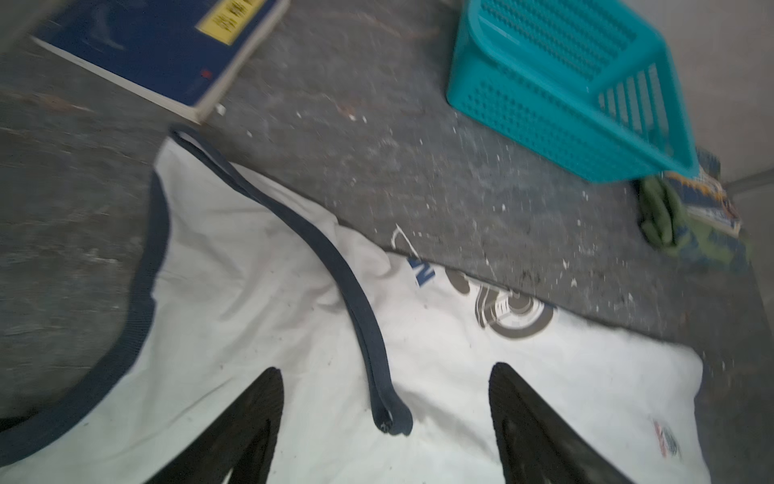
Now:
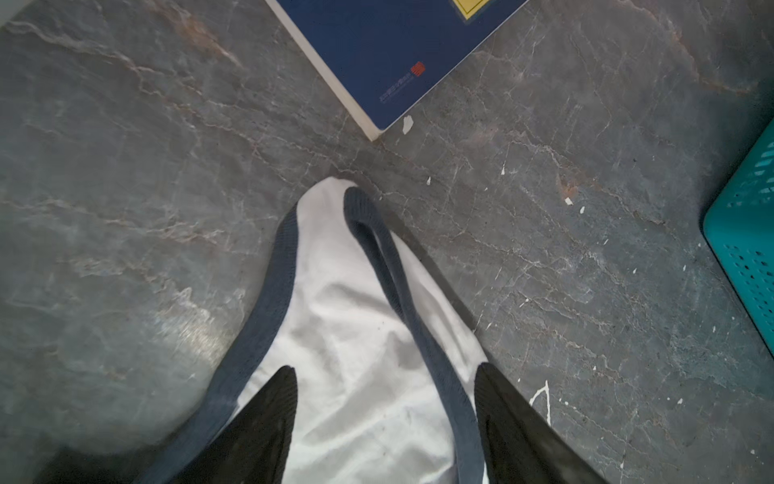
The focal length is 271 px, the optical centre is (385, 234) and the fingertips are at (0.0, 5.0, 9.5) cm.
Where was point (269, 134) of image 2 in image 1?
[125, 141]
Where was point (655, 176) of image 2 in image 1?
[403, 88]
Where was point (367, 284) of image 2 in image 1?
[230, 201]
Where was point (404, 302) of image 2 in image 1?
[255, 195]
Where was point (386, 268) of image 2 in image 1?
[236, 182]
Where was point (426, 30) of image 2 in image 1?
[202, 53]
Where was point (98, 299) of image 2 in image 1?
[23, 278]
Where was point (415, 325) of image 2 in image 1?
[271, 204]
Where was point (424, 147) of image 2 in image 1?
[238, 117]
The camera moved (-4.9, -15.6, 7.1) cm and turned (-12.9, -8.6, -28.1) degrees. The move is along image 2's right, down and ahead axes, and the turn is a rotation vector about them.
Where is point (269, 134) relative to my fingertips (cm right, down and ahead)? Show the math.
In image 1: (125, 141)
Lens distortion: small
Corrected for the turn = (125, 141) rotated by (12.9, 8.6, 28.1) degrees = (248, -29)
Parallax in y = -29 - 134 = -163 px
Pixels from centre = -29 - 234 = -263 px
Depth = (focal length * move down - pixels from centre * move ahead) / parallax = (271 * (-15.6) - (-263) * 7.1) / (-163) = (-4227.6 - (-1867.3)) / (-163) = -2360.3 / (-163) = 14.5 cm
Right of the camera: about -6.2 cm
Down from the camera: about -5.0 cm
From the fingertips = (right, down, depth) - fingertips = (-6.2, -5.0, 14.5) - (0.0, 5.0, 9.5) = (-6.2, -10.0, 5.0) cm
Between the fingers? no
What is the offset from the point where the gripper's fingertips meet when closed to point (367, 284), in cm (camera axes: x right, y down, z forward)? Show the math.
In image 1: (230, 201)
Lens distortion: small
Corrected for the turn = (230, 201) rotated by (12.9, 8.6, 28.1) degrees = (317, 81)
Parallax in y = 81 - 284 = -203 px
Pixels from centre = 81 - 234 = -153 px
Depth = (focal length * move down - pixels from centre * move ahead) / parallax = (271 * (-15.6) - (-153) * 7.1) / (-203) = (-4227.6 - (-1086.3)) / (-203) = -3141.3 / (-203) = 15.5 cm
Right of the camera: about -1.0 cm
Down from the camera: about 2.7 cm
From the fingertips = (right, down, depth) - fingertips = (-1.0, 2.7, 15.5) - (0.0, 5.0, 9.5) = (-1.0, -2.3, 6.0) cm
Between the fingers? no
